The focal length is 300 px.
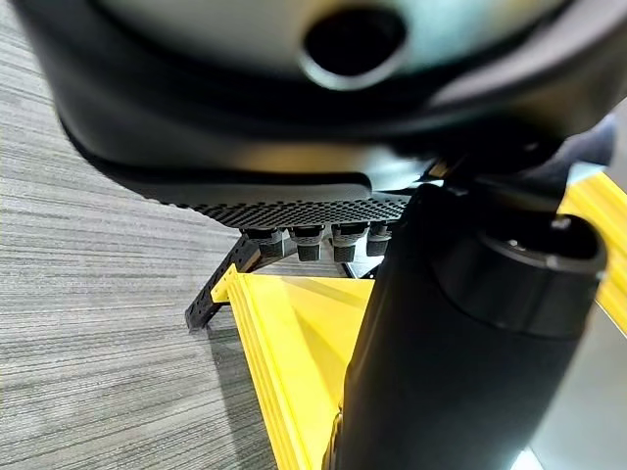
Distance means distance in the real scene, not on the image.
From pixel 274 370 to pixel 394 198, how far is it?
17.80 inches

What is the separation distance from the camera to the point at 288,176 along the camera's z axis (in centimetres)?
6.3

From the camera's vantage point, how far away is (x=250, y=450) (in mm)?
674

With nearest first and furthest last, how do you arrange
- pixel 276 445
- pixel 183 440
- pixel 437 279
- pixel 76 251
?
pixel 437 279
pixel 276 445
pixel 183 440
pixel 76 251

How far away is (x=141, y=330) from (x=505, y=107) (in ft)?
2.648

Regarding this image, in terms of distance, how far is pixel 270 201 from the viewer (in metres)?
0.075

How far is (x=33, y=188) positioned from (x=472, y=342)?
100.1 cm

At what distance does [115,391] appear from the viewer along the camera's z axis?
0.584 m

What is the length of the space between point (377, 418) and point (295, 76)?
3.20 inches

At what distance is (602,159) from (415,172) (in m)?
0.033

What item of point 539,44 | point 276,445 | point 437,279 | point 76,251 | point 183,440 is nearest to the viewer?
point 539,44

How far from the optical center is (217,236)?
39.93 inches

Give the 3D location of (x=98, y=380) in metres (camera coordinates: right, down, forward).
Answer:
(-0.446, 0.261, 0.577)

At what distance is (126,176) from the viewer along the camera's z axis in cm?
5.9

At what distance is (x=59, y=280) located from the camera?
24.97 inches

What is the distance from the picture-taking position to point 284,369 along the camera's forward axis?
48.2 cm

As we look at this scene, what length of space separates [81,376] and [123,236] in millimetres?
365

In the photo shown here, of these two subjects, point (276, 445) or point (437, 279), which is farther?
point (276, 445)

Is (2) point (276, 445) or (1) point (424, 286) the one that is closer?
(1) point (424, 286)

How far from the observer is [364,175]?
0.209 feet

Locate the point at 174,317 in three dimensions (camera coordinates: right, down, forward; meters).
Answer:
(-0.383, 0.179, 0.747)

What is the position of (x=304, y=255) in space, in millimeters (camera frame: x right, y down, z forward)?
(-13, 5, 169)

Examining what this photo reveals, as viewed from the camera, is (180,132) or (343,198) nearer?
(180,132)
